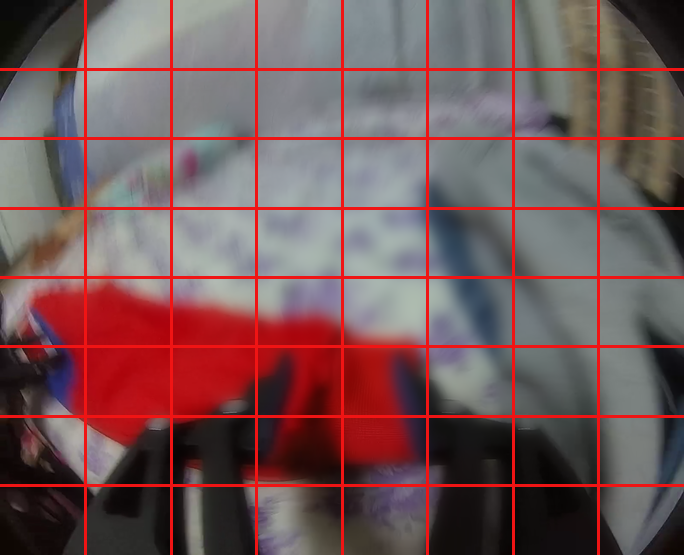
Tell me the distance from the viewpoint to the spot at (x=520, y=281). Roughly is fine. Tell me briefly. That's 0.12m.
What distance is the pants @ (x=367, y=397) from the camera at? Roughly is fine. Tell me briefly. I'd estimate 0.14m.
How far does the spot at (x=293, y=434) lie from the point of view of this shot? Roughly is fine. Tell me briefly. Around 0.12m.
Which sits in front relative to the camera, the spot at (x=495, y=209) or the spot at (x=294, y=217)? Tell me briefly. That would be the spot at (x=495, y=209).
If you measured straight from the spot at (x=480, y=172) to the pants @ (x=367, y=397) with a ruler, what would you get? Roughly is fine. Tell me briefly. ~0.18m
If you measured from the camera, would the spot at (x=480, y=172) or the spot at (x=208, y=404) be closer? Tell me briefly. I'd say the spot at (x=208, y=404).
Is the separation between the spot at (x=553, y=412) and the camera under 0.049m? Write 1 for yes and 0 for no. 0
